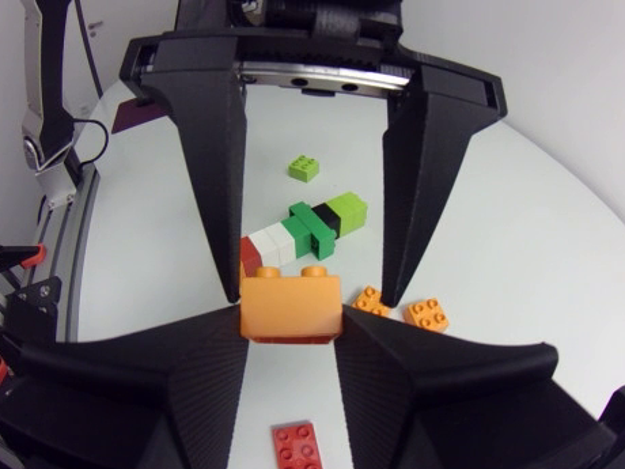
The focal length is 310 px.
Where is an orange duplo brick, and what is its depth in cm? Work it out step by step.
Pixel: (290, 305)
Opposite edges: (241, 305), (341, 305)
Size in the image = 341 - 241 = 100 px
Real size ≈ 3.3 cm
Distance from the camera = focal length · real size / size in the image = 310 · 3.3 / 100 = 10.2 cm
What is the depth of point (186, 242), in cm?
35.7
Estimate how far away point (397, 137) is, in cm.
11.1
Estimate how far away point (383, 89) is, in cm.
10.7
